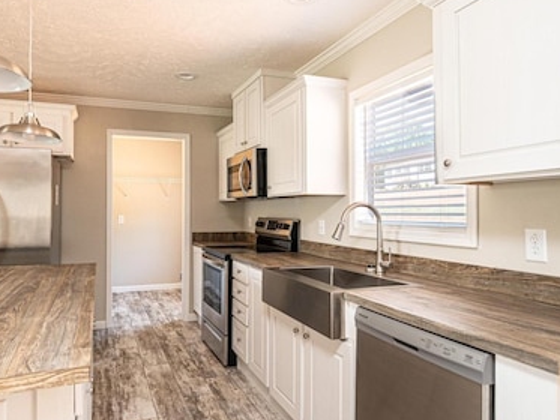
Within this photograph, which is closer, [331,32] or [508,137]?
[508,137]

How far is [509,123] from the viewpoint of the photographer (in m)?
1.43

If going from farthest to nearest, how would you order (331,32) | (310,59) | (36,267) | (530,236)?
(310,59) → (331,32) → (36,267) → (530,236)

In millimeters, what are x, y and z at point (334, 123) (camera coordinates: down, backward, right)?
(-587, -2811, 349)

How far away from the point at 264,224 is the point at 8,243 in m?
2.12

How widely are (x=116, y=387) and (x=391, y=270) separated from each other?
6.62ft

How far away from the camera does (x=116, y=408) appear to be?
249 cm

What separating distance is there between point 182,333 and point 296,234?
1668 millimetres

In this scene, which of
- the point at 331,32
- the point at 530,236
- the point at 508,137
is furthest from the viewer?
the point at 331,32

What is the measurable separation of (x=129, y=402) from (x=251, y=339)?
88 cm

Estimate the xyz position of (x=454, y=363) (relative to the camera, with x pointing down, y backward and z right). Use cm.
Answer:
(45, -126, 50)

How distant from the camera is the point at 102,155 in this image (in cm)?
414

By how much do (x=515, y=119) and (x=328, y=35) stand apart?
5.40ft

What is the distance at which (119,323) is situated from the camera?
4350 millimetres

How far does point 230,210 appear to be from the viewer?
4.73 m

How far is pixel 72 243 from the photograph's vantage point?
4016mm

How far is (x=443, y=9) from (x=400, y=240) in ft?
3.98

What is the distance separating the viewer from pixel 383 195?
2579mm

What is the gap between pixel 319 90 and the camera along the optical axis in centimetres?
276

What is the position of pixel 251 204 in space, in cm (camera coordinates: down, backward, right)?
(-6, -461, -35)

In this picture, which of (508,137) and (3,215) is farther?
(3,215)

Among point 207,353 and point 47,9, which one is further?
point 207,353

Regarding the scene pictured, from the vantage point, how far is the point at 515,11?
141 centimetres
